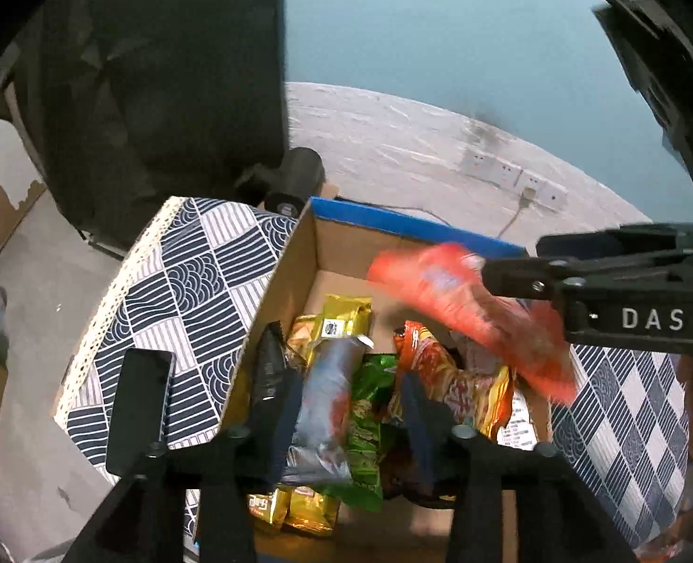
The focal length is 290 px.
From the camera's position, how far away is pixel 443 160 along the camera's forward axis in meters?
0.71

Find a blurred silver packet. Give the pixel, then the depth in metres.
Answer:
[325, 399], 0.155 metres

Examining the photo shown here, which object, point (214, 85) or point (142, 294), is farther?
point (214, 85)

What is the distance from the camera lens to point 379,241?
294 millimetres

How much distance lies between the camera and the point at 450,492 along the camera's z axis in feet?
0.18

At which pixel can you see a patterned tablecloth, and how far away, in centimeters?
[186, 286], 33.3 centimeters

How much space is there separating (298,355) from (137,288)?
252 millimetres

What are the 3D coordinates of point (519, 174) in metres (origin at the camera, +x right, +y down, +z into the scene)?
(0.472, -0.303, 0.651)

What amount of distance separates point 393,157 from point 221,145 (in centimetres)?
46.2

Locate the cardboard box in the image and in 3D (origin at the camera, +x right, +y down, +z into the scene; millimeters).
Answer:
(351, 248), at (5, -36, 313)

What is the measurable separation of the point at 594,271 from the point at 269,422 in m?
0.13

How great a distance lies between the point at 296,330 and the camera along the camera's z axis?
0.914 feet

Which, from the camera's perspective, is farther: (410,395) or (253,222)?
(253,222)

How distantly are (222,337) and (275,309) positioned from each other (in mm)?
120

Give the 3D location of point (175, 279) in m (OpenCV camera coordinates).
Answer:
(-0.225, -0.006, 0.333)

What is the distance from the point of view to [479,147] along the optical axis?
2.105ft

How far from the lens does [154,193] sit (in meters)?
0.40

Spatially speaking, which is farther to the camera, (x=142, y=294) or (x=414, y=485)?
(x=142, y=294)

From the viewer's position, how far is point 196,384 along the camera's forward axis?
275 millimetres

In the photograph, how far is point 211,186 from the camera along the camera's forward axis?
0.55 m
